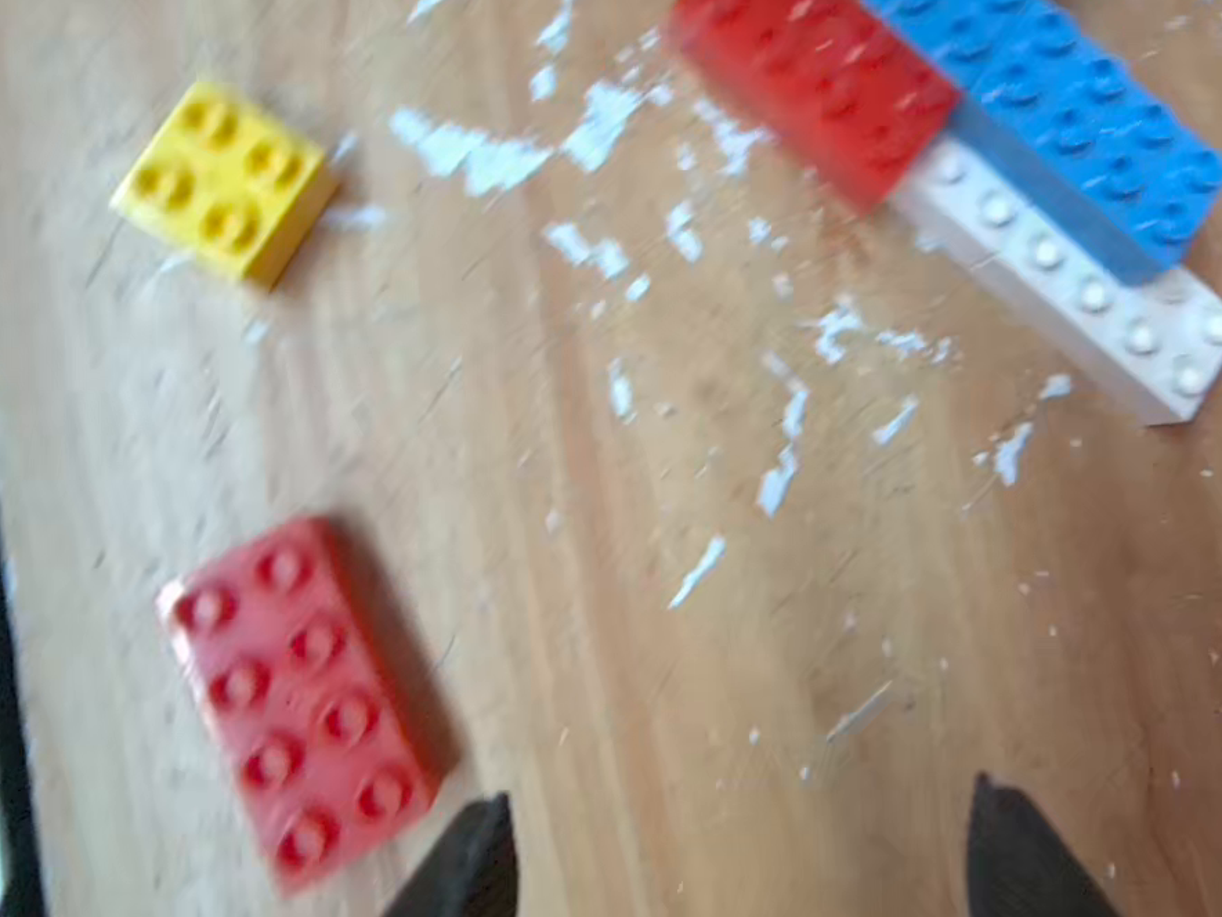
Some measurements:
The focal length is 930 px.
### Is the gripper opening of 3 inches too narrow to fit around the blue brick located at (1062, 119)? Answer yes or no.
no

### When the white lego brick located at (1145, 339) is moved to the yellow brick located at (232, 183), does it go right or left in the photo?
left

### The yellow brick located at (232, 183) remains still. In the picture, must the white lego brick located at (1145, 339) travel down or up to get to it?
up

### The blue brick located at (1062, 119) is the destination. Which way should the yellow brick located at (232, 183) be pushed: left or right?
right

